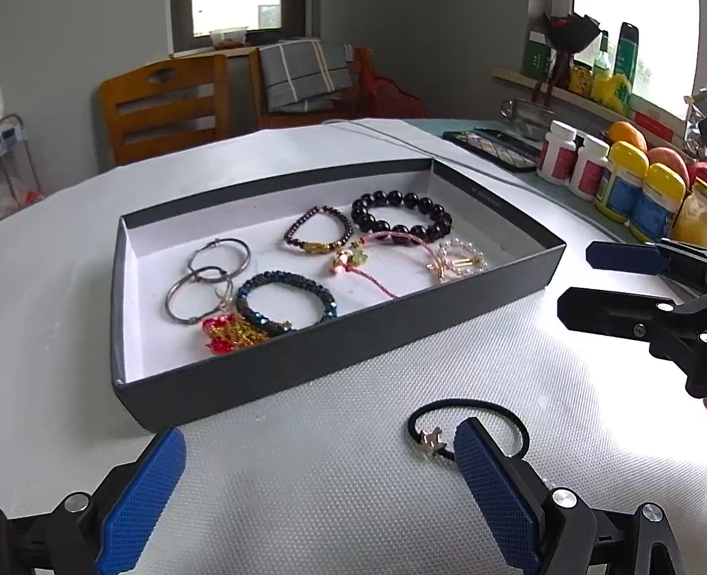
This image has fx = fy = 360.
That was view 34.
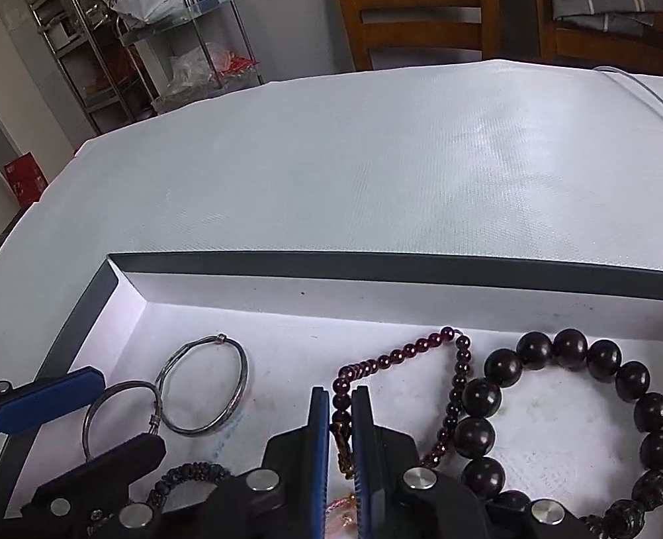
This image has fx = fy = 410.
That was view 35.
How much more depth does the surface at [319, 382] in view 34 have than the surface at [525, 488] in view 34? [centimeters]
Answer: 10.7
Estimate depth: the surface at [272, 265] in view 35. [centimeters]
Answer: 16.6
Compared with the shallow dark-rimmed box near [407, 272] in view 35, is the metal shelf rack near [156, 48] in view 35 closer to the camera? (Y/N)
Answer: N
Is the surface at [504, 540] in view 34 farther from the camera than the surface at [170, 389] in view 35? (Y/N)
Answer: N
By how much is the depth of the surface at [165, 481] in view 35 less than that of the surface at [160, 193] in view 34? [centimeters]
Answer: 21.1
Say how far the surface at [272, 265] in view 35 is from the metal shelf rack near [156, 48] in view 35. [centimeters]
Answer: 128.6
